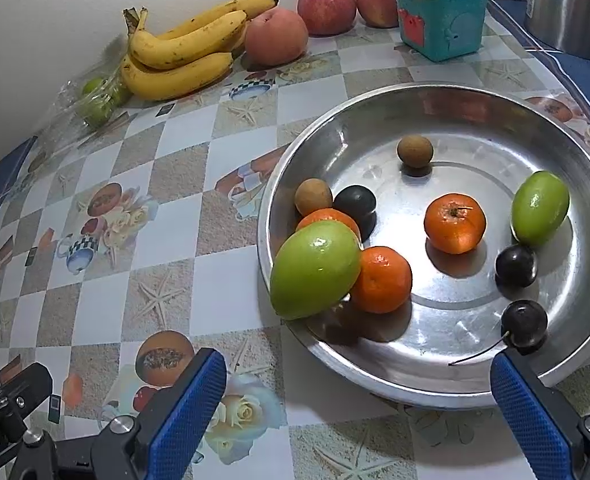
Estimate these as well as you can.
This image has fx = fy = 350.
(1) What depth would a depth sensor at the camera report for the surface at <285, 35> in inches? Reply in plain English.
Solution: Close to 13.2 inches.
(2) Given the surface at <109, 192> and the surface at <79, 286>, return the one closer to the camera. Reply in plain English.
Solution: Going with the surface at <79, 286>.
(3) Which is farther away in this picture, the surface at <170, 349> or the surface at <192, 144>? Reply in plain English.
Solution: The surface at <192, 144> lies farther out.
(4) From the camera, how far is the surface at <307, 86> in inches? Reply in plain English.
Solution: 13.0 inches from the camera.
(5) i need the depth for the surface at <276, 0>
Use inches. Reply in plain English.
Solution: 14.6 inches from the camera.
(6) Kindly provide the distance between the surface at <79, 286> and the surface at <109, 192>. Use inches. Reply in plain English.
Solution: It comes to 4.3 inches.
